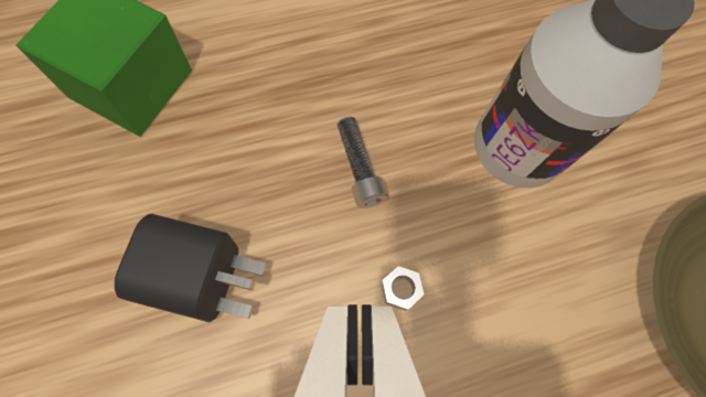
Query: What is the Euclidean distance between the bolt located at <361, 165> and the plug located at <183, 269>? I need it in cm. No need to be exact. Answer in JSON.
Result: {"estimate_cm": 11}
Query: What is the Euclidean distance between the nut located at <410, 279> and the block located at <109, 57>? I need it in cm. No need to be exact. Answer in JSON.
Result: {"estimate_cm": 19}
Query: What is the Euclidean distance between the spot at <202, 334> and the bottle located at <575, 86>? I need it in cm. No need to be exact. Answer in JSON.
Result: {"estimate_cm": 21}
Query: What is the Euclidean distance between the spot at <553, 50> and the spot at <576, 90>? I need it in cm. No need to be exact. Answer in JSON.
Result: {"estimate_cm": 2}
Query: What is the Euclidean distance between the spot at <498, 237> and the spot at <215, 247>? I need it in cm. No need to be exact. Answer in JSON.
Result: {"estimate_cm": 15}
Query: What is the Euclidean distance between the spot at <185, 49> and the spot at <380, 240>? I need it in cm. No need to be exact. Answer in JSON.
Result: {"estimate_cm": 17}
